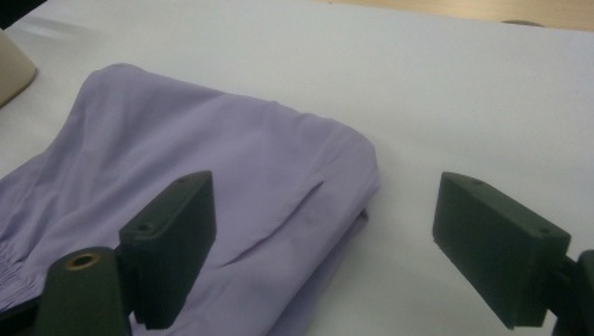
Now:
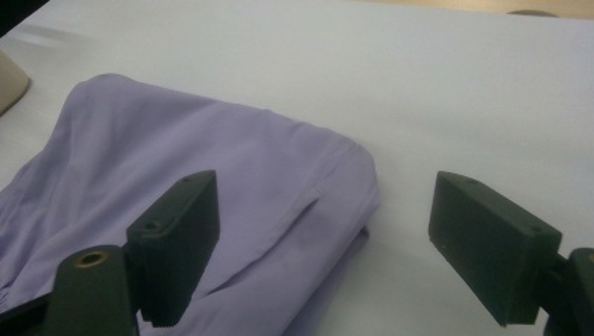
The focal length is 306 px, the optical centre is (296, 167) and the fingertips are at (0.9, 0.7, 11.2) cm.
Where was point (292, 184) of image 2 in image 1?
[297, 170]
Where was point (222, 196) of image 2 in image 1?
[225, 186]
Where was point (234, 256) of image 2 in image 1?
[243, 235]
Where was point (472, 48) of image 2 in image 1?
[469, 52]
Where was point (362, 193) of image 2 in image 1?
[363, 177]
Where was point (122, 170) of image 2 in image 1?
[134, 154]
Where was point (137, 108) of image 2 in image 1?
[149, 97]
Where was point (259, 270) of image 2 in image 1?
[267, 248]
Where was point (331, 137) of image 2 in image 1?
[334, 127]
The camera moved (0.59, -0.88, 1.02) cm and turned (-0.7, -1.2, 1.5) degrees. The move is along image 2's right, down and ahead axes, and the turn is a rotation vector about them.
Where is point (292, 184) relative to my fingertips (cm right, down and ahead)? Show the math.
Same point in image 1: (297, 170)
Lens distortion: small
Without the rotation = (297, 170) rotated by (0.7, 1.2, -1.5) degrees = (303, 166)
Shift in y = 166 - 184 = -18 px
Pixels from centre = 166 - 167 = -1 px
Depth = (focal length * move down - pixels from centre * move ahead) / shift = (306 * (-0.88) - (-1) * 1.02) / (-18) = (-269.28 - (-1.02)) / (-18) = -268.26 / (-18) = 14.9 cm
Right of the camera = (x - centre x) * depth / focal length = (292 - 296) * 14.9 / 306 = -0.2 cm
Down from the camera = (y - centre y) * depth / focal length = (184 - 167) * 14.9 / 306 = 0.8 cm
Offset = (right, down, depth) - fingertips = (-0.2, 0.8, 14.9) - (0.9, 0.7, 11.2) = (-1.1, 0.1, 3.7) cm
Between the fingers? no
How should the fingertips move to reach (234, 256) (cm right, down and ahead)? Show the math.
Same point in image 1: (243, 235)
Lens distortion: small
Without the rotation = (243, 235) rotated by (0.7, 1.2, -1.5) degrees = (251, 232)
Shift in y = 232 - 256 = -24 px
Pixels from centre = 232 - 167 = 65 px
Depth = (focal length * move down - pixels from centre * move ahead) / shift = (306 * (-0.88) - 65 * 1.02) / (-24) = (-269.28 - 66.3) / (-24) = -335.58 / (-24) = 14.0 cm
Right of the camera = (x - centre x) * depth / focal length = (234 - 296) * 14.0 / 306 = -2.8 cm
Down from the camera = (y - centre y) * depth / focal length = (256 - 167) * 14.0 / 306 = 4.1 cm
Offset = (right, down, depth) - fingertips = (-2.8, 4.1, 14.0) - (0.9, 0.7, 11.2) = (-3.7, 3.4, 2.8) cm
Between the fingers? no
